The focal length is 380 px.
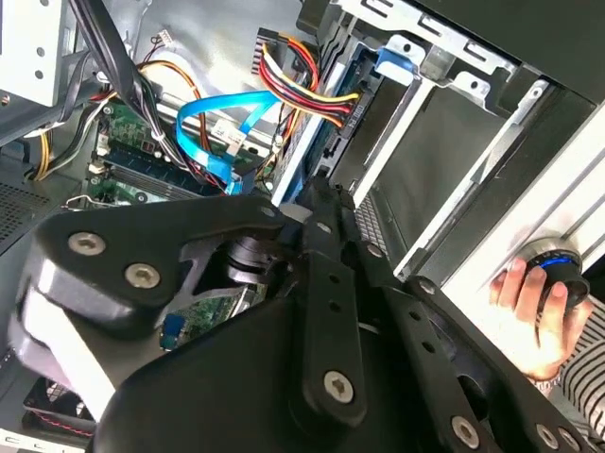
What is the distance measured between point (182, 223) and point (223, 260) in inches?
0.84

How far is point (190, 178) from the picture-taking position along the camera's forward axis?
0.334 metres

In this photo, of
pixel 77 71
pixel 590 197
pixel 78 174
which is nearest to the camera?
pixel 77 71

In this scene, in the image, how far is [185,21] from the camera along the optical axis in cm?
29.3

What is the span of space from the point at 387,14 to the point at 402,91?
0.128ft

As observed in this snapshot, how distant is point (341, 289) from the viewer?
0.293ft

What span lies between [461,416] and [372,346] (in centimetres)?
2.3

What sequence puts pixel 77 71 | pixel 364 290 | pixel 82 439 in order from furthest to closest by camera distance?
1. pixel 82 439
2. pixel 77 71
3. pixel 364 290

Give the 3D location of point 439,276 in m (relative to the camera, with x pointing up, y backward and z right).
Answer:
(-0.028, -0.206, 0.076)

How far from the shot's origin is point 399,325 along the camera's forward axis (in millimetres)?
87

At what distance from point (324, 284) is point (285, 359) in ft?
0.070

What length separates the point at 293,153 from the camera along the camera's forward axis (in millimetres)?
204

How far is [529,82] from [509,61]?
0.044 ft

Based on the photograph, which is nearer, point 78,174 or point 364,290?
point 364,290

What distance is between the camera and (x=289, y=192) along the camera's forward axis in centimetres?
21.2

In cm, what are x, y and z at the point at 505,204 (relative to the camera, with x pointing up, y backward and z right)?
(1.0, -18.3, 10.0)

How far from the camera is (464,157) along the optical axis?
22.8 centimetres

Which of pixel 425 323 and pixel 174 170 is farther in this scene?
pixel 174 170

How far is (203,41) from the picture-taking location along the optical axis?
301mm

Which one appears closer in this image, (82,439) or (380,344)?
(380,344)

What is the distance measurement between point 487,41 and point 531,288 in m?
0.321

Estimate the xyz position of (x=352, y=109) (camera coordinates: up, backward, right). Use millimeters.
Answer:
(53, -171, 24)

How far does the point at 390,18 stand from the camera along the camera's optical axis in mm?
145
